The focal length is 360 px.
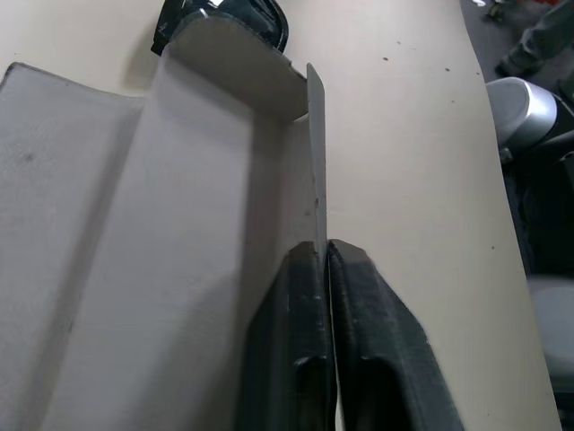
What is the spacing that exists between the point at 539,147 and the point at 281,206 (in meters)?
0.33

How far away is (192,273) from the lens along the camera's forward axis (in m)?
0.10

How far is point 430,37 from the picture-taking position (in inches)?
8.46

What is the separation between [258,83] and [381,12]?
11.9 centimetres

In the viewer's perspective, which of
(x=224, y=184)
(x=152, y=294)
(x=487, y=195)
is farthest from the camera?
(x=487, y=195)

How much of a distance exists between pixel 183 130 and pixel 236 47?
0.129ft

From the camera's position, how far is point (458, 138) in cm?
18.2

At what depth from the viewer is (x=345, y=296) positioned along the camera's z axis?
6.9cm

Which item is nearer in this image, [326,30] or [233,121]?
[233,121]

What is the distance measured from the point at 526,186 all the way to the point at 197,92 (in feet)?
1.14

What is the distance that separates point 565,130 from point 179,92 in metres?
0.36

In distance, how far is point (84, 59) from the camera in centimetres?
14.2

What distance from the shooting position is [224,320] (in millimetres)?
101

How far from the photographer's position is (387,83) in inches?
7.31

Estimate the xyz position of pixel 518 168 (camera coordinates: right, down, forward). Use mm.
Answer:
(243, -52, 365)

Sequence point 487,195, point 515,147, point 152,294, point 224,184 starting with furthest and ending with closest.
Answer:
point 515,147 → point 487,195 → point 224,184 → point 152,294

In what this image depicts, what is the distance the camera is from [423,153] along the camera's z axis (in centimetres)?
17.1

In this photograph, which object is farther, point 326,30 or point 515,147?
point 515,147

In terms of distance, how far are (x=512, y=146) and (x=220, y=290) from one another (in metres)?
0.37

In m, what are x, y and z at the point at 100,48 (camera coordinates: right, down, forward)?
(-0.080, -0.072, 0.147)

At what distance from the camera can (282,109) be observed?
0.16 metres

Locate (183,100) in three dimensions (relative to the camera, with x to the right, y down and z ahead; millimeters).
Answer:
(-43, -48, 142)

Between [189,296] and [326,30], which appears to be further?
[326,30]
